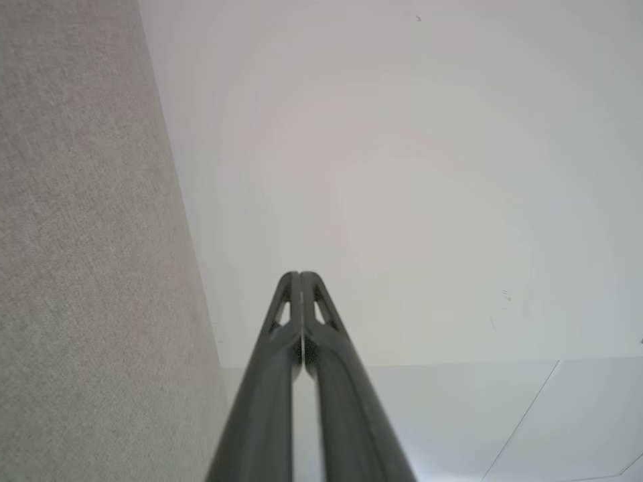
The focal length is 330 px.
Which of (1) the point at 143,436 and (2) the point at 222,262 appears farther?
(2) the point at 222,262

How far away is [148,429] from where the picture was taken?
25.3 cm

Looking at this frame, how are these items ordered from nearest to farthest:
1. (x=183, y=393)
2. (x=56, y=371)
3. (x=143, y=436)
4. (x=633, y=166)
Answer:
(x=56, y=371) → (x=143, y=436) → (x=183, y=393) → (x=633, y=166)

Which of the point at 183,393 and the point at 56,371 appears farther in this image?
the point at 183,393

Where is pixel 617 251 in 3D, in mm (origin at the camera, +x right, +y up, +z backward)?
(538, -19, -601)

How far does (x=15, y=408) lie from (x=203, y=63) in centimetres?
47.8

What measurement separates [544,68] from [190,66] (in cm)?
49.9

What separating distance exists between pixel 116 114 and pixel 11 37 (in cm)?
9.0

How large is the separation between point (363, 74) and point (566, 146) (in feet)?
1.083

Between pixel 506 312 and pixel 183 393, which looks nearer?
pixel 183 393

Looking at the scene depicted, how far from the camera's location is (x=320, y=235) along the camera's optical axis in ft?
1.985

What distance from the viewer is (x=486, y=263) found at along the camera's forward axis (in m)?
0.623

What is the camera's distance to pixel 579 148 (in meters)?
0.515

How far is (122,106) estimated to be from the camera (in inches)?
9.73

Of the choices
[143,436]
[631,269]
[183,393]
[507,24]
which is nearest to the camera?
[143,436]

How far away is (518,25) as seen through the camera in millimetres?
438

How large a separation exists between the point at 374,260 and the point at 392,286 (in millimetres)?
71

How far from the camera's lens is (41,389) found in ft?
0.514

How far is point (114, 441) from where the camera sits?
0.211 m

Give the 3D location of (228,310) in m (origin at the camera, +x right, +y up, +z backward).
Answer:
(-0.198, -0.151, -0.691)

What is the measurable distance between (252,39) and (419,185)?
1.108 ft

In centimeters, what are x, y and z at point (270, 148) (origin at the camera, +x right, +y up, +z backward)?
(-8.1, 14.9, -53.1)

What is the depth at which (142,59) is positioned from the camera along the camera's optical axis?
294 millimetres
